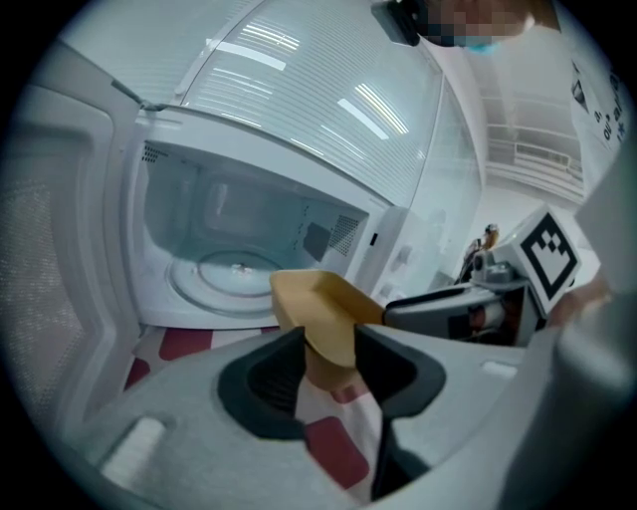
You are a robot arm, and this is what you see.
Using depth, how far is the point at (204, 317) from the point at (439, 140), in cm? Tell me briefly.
Around 155.7 cm, point to point.

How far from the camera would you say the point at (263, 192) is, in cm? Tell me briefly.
37.4 cm or so.

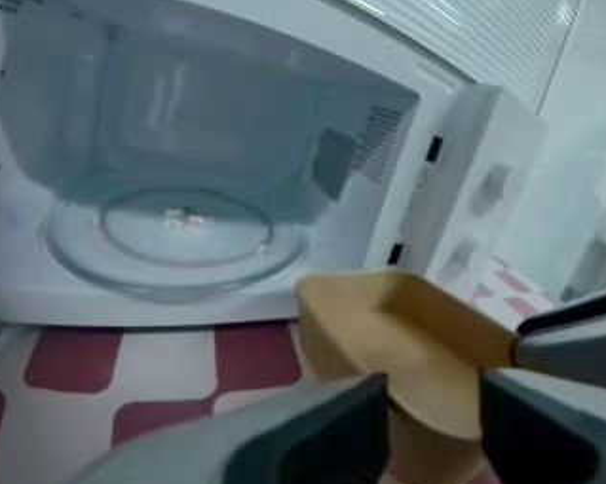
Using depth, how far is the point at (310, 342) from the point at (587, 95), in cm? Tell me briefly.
Around 137.8 cm, point to point.

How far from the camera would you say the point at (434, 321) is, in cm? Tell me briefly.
20.0 cm or so.

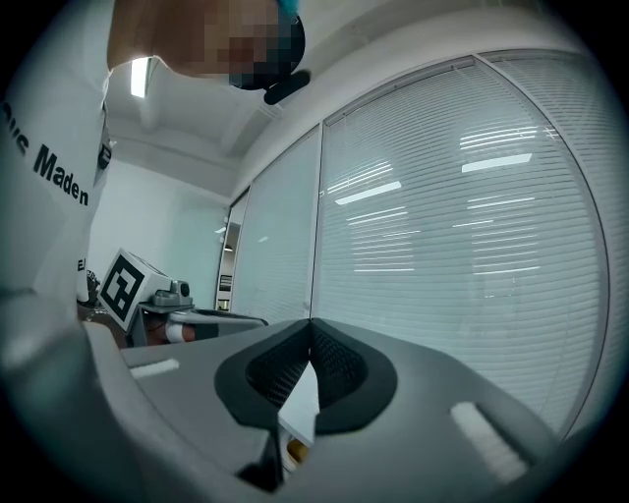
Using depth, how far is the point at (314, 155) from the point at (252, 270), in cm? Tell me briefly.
Around 107.7 cm, point to point.

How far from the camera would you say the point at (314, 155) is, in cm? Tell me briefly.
96.8 cm or so.

